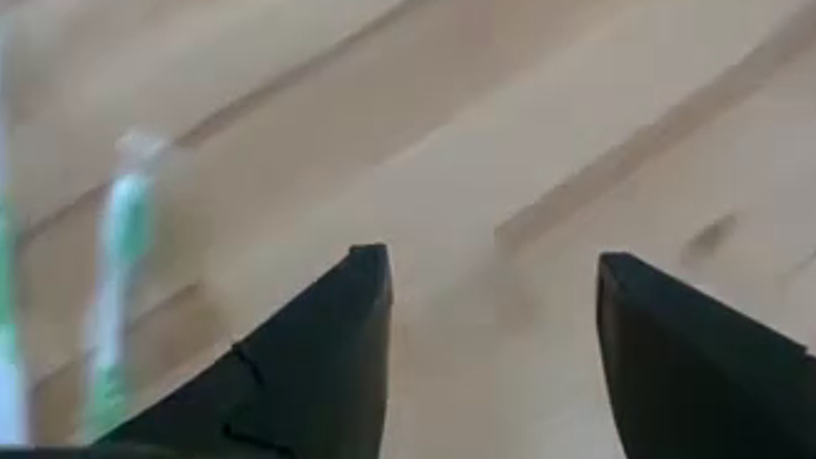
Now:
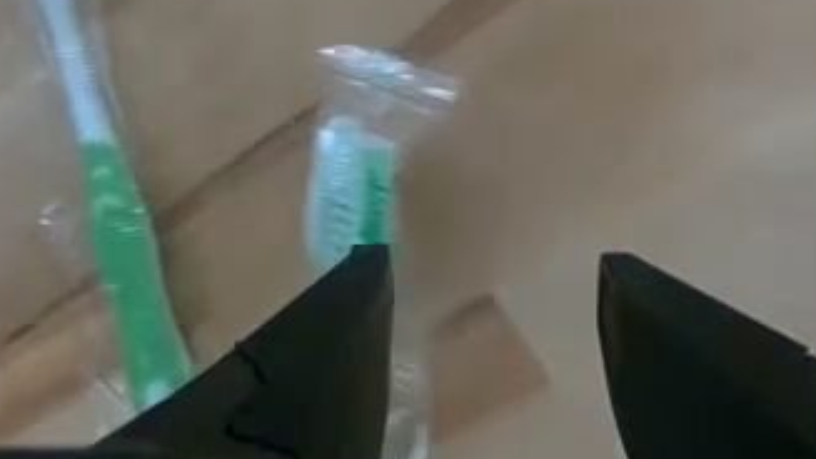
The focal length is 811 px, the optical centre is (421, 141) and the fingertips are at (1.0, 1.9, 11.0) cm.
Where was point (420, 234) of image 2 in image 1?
[162, 242]
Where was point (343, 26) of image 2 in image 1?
[140, 131]
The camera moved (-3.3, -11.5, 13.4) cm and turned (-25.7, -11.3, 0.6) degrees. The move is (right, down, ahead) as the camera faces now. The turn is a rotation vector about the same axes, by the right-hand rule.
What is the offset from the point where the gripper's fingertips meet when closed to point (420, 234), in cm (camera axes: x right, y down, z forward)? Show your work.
Match in image 1: (162, 242)
Lens distortion: small
Corrected for the turn = (162, 242) rotated by (25.7, 11.3, -0.6) degrees = (324, -128)
Parallax in y = -128 - 234 = -362 px
Pixels from centre = -128 - 141 = -269 px
Depth = (focal length × move down - pixels from centre × move ahead) / parallax = (811 × (-11.5) - (-269) × 13.4) / (-362) = (-9326.5 - (-3604.6)) / (-362) = -5721.9 / (-362) = 15.8 cm
Right of the camera = (x - centre x) × depth / focal length = (420 - 421) × 15.8 / 811 = 0.0 cm
Down from the camera = (y - centre y) × depth / focal length = (234 - 141) × 15.8 / 811 = 1.8 cm
From the fingertips = (right, down, depth) - fingertips = (0.0, 1.8, 15.8) - (1.0, 1.9, 11.0) = (-1.0, -0.1, 4.8) cm
If I closed now, would that point be between the fingertips? no
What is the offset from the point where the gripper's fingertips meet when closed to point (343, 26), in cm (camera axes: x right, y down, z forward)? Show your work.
Match in image 1: (140, 131)
Lens distortion: small
Corrected for the turn = (140, 131) rotated by (25.7, 11.3, -0.6) degrees = (289, -250)
Parallax in y = -250 - 26 = -276 px
Pixels from centre = -250 - 141 = -391 px
Depth = (focal length × move down - pixels from centre × move ahead) / parallax = (811 × (-11.5) - (-391) × 13.4) / (-276) = (-9326.5 - (-5239.4)) / (-276) = -4087.1 / (-276) = 14.8 cm
Right of the camera = (x - centre x) × depth / focal length = (343 - 421) × 14.8 / 811 = -1.4 cm
Down from the camera = (y - centre y) × depth / focal length = (26 - 141) × 14.8 / 811 = -2.1 cm
From the fingertips = (right, down, depth) - fingertips = (-1.4, -2.1, 14.8) - (1.0, 1.9, 11.0) = (-2.4, -4.0, 3.8) cm
If I closed now, would that point be between the fingertips? no
